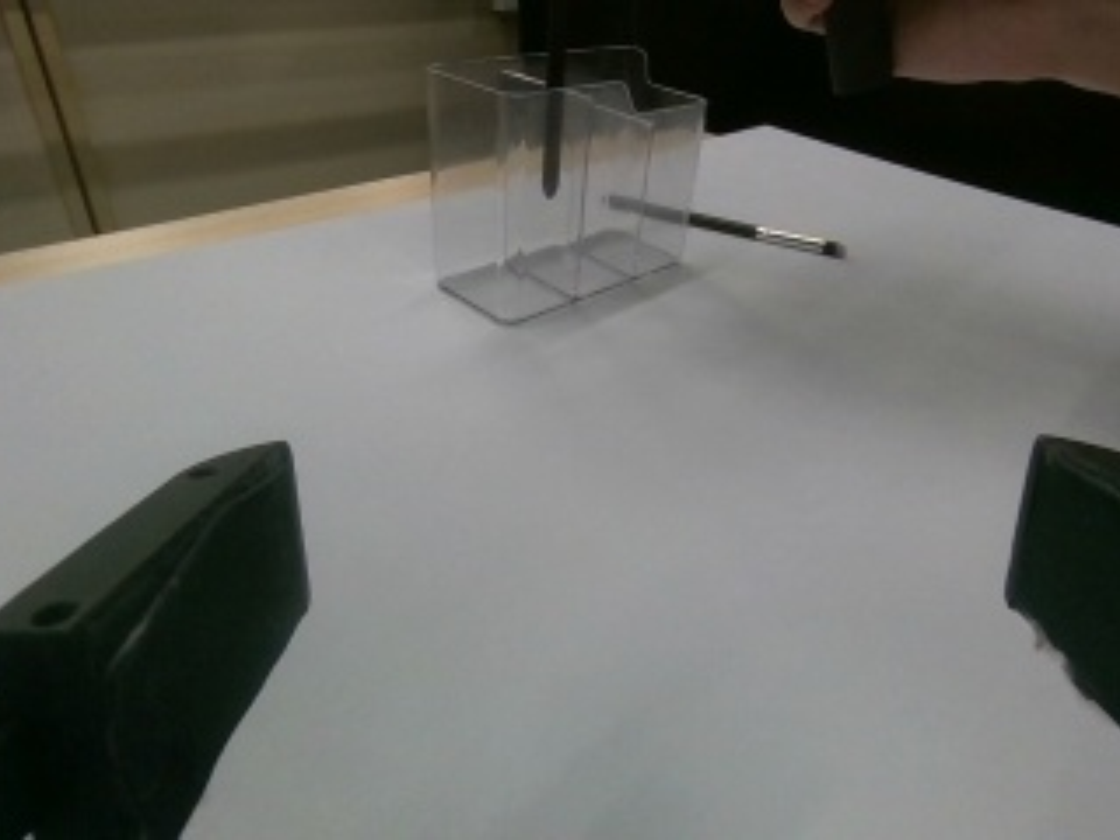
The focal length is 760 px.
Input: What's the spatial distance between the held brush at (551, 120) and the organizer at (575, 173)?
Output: 27 mm
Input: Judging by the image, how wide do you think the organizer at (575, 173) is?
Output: 128 mm
